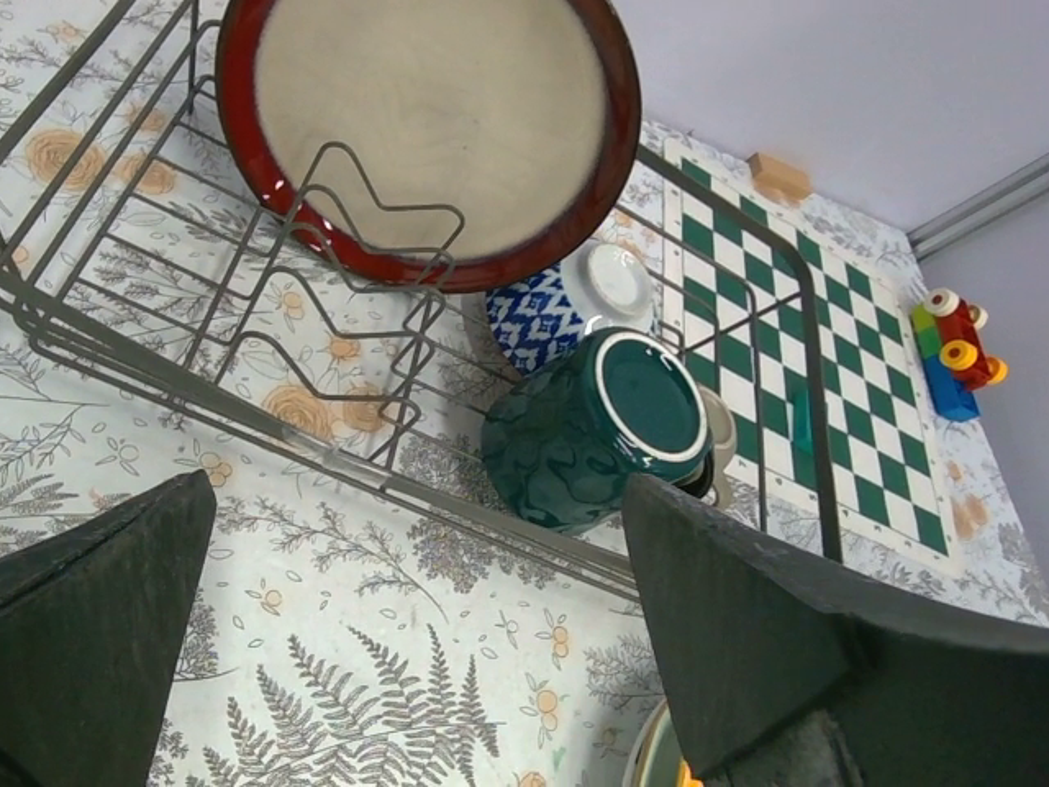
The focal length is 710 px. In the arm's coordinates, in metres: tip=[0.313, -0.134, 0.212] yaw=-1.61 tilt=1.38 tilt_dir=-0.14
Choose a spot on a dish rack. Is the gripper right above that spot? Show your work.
Dish rack: at (426, 376)
Going straight down, the gripper lands at: (208, 635)
Gap right in the picture ≈ 0.105 m
Gap up in the picture ≈ 0.155 m
Picture right, in the arm's axes = (cos(yaw), sin(yaw)) = (cos(-1.61), sin(-1.61)) = (-0.039, -0.999)
Picture up, in the arm's axes = (-sin(yaw), cos(yaw)) = (0.999, -0.039)
Move = gap right * picture right + gap up * picture up = 0.105 * (-0.039, -0.999) + 0.155 * (0.999, -0.039) = (0.151, -0.111) m
Target = tip + move = (0.313, -0.134) + (0.151, -0.111) = (0.464, -0.245) m
Distance to move = sqrt(0.151^2 + (-0.111)^2) = 0.187 m
Lined up (within 0.02 m)? 0.187 >= 0.02, so no
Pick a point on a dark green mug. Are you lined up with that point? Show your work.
Dark green mug: at (595, 422)
Going straight down, the gripper lands at: (208, 635)
Gap right in the picture ≈ 0.138 m
Gap up in the picture ≈ 0.086 m
Picture right, in the arm's axes = (cos(yaw), sin(yaw)) = (cos(-1.61), sin(-1.61)) = (-0.039, -0.999)
Picture up, in the arm's axes = (-sin(yaw), cos(yaw)) = (0.999, -0.039)
Move = gap right * picture right + gap up * picture up = 0.138 * (-0.039, -0.999) + 0.086 * (0.999, -0.039) = (0.081, -0.141) m
Target = tip + move = (0.313, -0.134) + (0.081, -0.141) = (0.394, -0.275) m
Distance to move = sqrt(0.081^2 + (-0.141)^2) = 0.163 m
Lined up (within 0.02 m)? 0.163 >= 0.02, so no
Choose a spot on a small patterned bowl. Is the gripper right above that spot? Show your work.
Small patterned bowl: at (590, 294)
Going straight down, the gripper lands at: (208, 635)
Gap right in the picture ≈ 0.171 m
Gap up in the picture ≈ 0.187 m
Picture right, in the arm's axes = (cos(yaw), sin(yaw)) = (cos(-1.61), sin(-1.61)) = (-0.039, -0.999)
Picture up, in the arm's axes = (-sin(yaw), cos(yaw)) = (0.999, -0.039)
Move = gap right * picture right + gap up * picture up = 0.171 * (-0.039, -0.999) + 0.187 * (0.999, -0.039) = (0.180, -0.178) m
Target = tip + move = (0.313, -0.134) + (0.180, -0.178) = (0.493, -0.312) m
Distance to move = sqrt(0.180^2 + (-0.178)^2) = 0.253 m
Lined up (within 0.02 m)? 0.253 >= 0.02, so no
